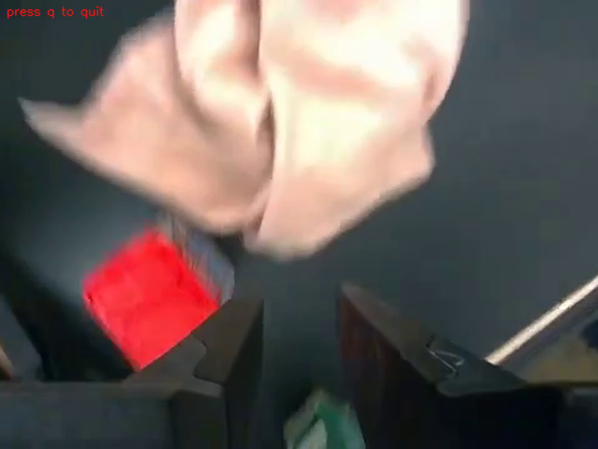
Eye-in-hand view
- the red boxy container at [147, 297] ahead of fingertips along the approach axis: 6.3 centimetres.
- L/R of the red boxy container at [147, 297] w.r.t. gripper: Left.
